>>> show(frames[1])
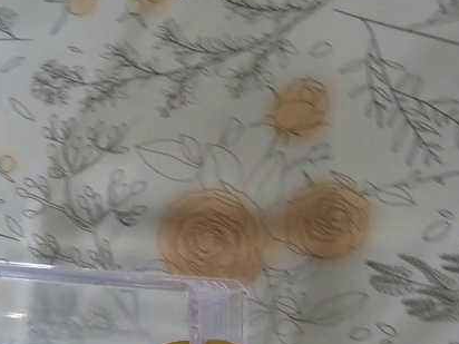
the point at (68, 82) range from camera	16.6 cm.
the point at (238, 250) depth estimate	15.5 cm.
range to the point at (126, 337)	15.5 cm.
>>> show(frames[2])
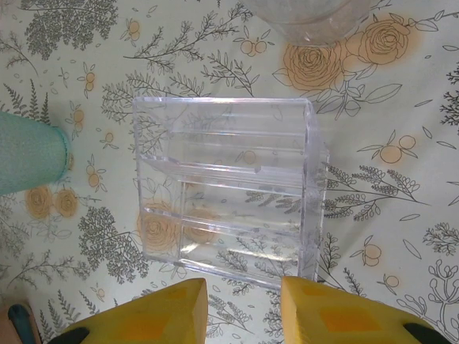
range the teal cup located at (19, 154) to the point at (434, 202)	29.3 cm.
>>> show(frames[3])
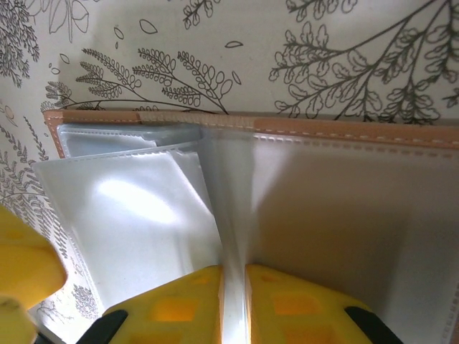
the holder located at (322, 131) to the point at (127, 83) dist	6.7 cm.
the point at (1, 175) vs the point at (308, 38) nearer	The point at (308, 38).
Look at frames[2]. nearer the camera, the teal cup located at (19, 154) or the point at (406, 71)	The point at (406, 71).
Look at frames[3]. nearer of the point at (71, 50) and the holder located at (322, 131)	The holder located at (322, 131).
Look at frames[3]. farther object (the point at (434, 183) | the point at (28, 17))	The point at (28, 17).
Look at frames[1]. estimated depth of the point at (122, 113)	16.3 cm.
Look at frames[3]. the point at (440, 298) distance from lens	6.7 cm.
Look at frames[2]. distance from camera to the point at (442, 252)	17.0 cm.
